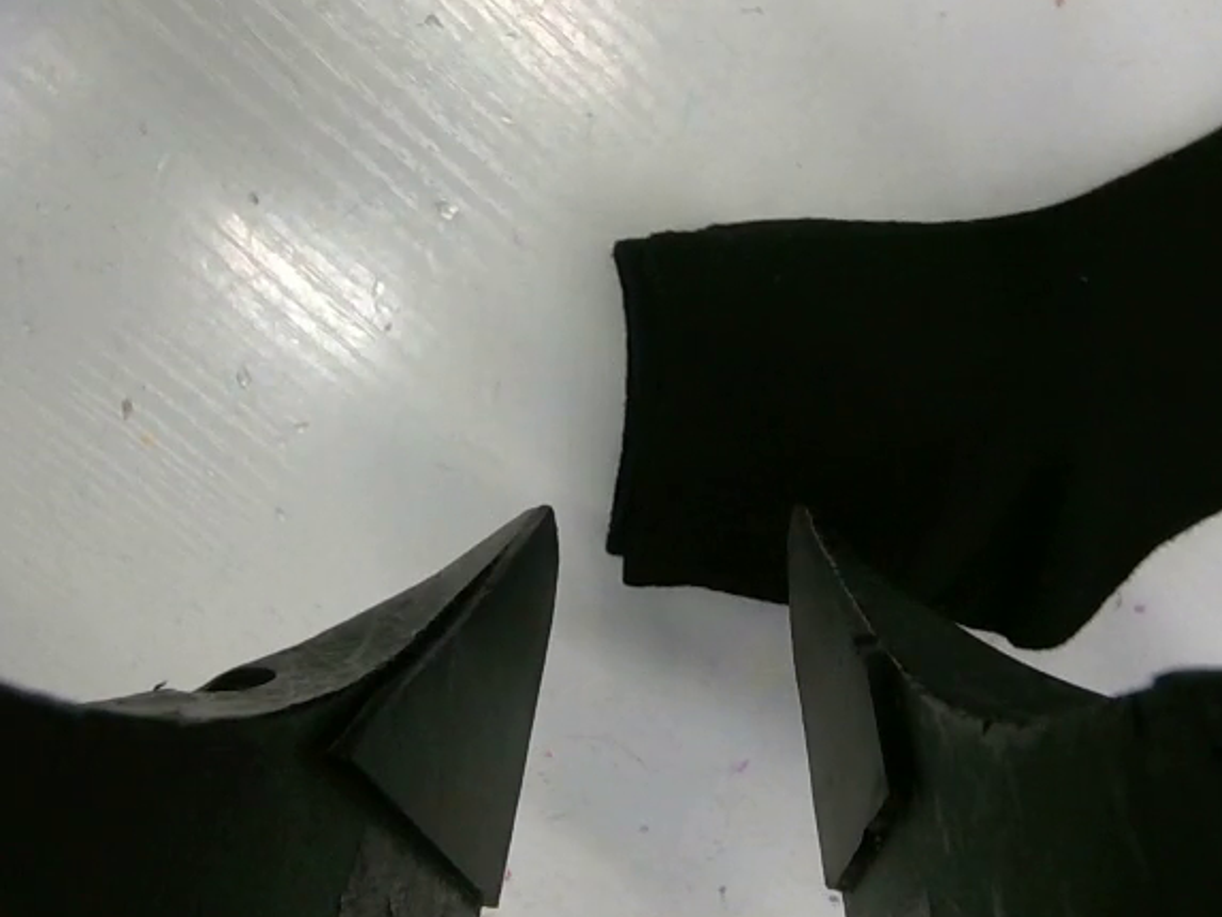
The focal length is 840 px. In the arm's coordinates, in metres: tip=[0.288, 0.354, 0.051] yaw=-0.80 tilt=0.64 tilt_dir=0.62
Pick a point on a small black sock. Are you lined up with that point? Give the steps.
Small black sock: at (1007, 401)
Where the gripper would land, going straight down: (660, 481)
Error right in the picture: about 0.075 m
Error up in the picture: about 0.015 m
Picture right, in the arm's axes = (cos(yaw), sin(yaw)) = (cos(-0.80), sin(-0.80)) = (0.697, -0.717)
Picture up, in the arm's axes = (-sin(yaw), cos(yaw)) = (0.717, 0.697)
Move = error right * picture right + error up * picture up = 0.075 * (0.697, -0.717) + 0.015 * (0.717, 0.697) = (0.063, -0.043) m
New position = tip + move = (0.288, 0.354) + (0.063, -0.043) = (0.351, 0.311) m
Distance to move = sqrt(0.063^2 + (-0.043)^2) = 0.076 m
Lined up (within 0.02 m)? 0.076 >= 0.02, so no
